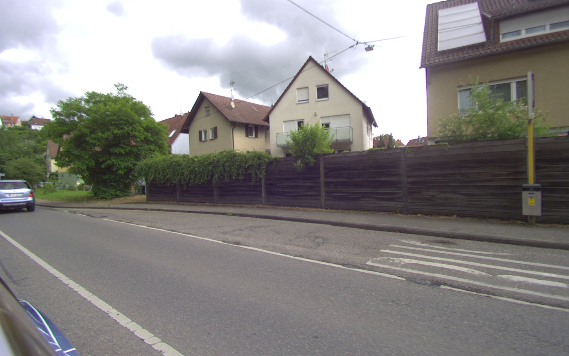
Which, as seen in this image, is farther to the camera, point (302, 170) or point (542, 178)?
point (302, 170)

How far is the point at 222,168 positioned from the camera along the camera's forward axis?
13.9m

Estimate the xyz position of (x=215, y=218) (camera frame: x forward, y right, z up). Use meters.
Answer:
(11.01, -2.41, -1.50)

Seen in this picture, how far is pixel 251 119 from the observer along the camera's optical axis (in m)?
30.8

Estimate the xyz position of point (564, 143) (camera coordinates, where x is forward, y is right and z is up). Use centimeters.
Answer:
(683, 655, 75)

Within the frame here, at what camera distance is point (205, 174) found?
1446 centimetres

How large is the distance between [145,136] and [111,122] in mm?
2048

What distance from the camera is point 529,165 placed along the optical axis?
724 centimetres

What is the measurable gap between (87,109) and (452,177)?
71.1ft

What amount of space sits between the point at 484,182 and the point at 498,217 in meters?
0.92

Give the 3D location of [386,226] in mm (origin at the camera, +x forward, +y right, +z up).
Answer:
(7574, 2735, -1220)

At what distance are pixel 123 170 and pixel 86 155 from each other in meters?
2.21

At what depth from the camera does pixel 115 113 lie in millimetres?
17623

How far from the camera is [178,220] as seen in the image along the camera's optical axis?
10.9 m

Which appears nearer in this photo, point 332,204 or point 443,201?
point 443,201

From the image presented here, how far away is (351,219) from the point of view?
28.6 feet

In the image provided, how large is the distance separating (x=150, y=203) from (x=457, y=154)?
52.1ft

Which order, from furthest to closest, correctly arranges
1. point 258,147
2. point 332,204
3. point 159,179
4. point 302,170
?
point 258,147, point 159,179, point 302,170, point 332,204

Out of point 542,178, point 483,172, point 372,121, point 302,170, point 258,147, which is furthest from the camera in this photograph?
point 258,147

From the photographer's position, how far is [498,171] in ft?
25.1

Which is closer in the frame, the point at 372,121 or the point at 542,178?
the point at 542,178

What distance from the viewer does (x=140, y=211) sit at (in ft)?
47.1

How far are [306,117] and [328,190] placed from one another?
603 inches
